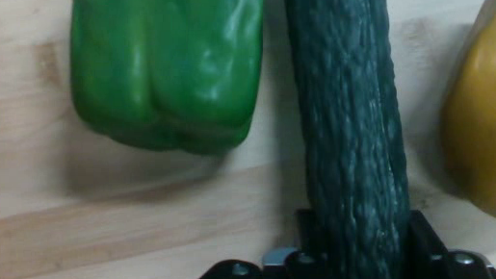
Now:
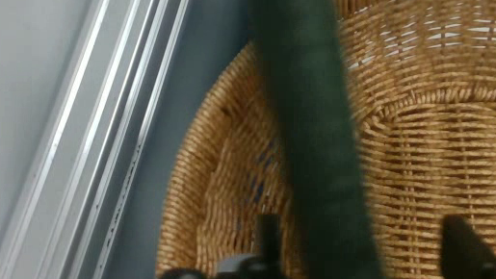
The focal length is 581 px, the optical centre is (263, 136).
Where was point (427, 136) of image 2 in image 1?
out of view
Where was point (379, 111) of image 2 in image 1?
out of view
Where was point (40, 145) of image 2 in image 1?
out of view
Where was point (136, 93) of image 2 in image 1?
out of view
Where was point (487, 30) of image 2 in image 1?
out of view
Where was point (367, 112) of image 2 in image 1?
out of view
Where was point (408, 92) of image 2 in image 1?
out of view
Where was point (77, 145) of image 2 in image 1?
out of view
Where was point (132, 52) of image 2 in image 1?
out of view
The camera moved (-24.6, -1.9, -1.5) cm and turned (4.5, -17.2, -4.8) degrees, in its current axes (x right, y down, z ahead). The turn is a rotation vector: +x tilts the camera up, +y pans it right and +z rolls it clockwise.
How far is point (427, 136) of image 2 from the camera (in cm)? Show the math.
Same point in image 1: out of view, so can't triangulate
Estimated depth ≈ 30.4 cm
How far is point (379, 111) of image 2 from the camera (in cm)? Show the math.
Same point in image 1: out of view, so can't triangulate
Estimated depth ≈ 31.0 cm
